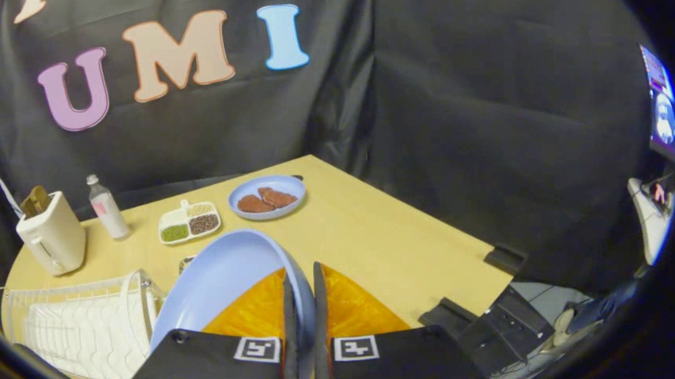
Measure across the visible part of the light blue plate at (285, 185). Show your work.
True span ≈ 20.7 cm
Opposite edges: (228, 204), (305, 191)
Span in the image = √((305 − 228)² + (204 − 191)²) = 78 px
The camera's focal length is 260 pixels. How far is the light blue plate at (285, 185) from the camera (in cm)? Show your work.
Distance = focal length × true span ÷ span in the image = 260 × 20.7 ÷ 78 = 69.0 cm
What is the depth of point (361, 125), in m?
1.160
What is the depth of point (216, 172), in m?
0.932
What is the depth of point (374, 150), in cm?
121.4
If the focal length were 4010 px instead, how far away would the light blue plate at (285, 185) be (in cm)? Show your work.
Distance = focal length × true span ÷ span in the image = 4010 × 20.7 ÷ 78 = 1064.2 cm
